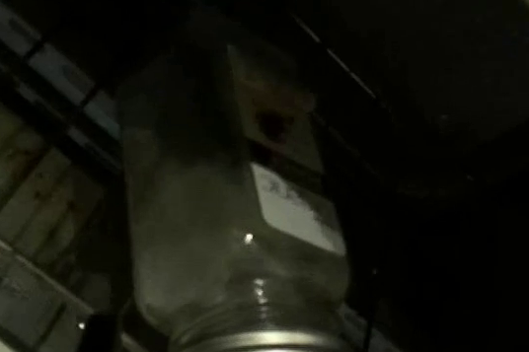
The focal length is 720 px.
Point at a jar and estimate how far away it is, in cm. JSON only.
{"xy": [238, 249], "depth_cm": 17.5}
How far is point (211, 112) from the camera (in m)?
0.198
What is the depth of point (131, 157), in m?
0.221
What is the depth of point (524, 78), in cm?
33.1
